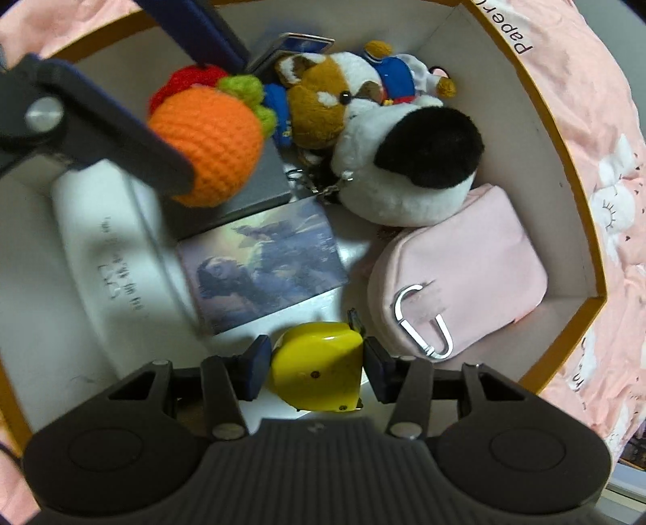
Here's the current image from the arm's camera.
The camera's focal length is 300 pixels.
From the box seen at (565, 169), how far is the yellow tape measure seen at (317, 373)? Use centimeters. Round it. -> about 16 cm
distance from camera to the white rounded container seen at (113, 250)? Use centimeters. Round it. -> about 15 cm
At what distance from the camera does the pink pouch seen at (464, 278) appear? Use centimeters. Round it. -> about 14 cm
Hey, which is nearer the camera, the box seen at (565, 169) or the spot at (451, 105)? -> the box seen at (565, 169)
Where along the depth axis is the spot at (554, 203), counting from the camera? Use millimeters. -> about 124 mm
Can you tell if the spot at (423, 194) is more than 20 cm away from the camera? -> no
